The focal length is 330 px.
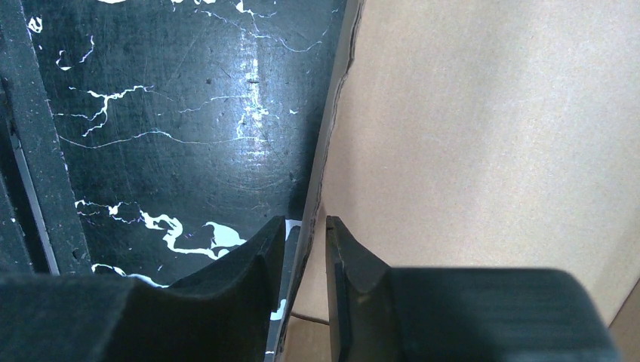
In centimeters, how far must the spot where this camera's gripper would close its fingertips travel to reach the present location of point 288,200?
2.0

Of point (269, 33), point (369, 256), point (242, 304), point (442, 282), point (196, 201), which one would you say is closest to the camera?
point (442, 282)

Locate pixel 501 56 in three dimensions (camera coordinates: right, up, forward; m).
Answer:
(0.077, 0.055, 0.138)

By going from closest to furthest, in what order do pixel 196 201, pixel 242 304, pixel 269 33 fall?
pixel 242 304
pixel 269 33
pixel 196 201

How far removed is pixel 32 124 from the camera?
164 millimetres

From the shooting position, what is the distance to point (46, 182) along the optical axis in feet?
0.57

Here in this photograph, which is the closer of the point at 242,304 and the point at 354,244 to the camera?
the point at 242,304

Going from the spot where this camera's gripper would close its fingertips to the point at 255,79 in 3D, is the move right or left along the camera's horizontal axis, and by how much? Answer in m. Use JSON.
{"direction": "left", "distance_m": 0.022}

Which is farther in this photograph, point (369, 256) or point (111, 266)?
point (111, 266)

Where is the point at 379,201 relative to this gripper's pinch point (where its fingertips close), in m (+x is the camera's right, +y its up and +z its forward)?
(0.036, 0.009, 0.011)

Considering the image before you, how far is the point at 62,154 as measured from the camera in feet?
0.54

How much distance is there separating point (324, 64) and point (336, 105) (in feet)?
0.06

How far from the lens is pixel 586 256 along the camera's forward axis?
167 mm

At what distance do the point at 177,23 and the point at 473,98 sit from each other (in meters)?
0.13

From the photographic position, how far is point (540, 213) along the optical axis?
0.16 metres

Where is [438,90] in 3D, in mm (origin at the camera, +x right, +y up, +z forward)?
(52, 41, 143)

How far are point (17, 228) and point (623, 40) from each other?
0.31m

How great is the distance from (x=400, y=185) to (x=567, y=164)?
7.8cm

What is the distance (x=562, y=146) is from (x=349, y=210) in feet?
0.34

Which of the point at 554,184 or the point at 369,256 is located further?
the point at 554,184

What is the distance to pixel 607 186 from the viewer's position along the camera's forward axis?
0.507 ft

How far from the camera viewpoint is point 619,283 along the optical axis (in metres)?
0.17

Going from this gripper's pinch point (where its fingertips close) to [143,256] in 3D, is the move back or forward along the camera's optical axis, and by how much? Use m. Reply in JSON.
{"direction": "forward", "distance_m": 0.031}

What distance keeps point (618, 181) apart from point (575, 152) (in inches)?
1.10

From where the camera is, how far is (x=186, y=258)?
0.587ft

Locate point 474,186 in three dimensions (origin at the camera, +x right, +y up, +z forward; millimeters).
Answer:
(73, -1, 155)

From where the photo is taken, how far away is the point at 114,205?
0.559ft
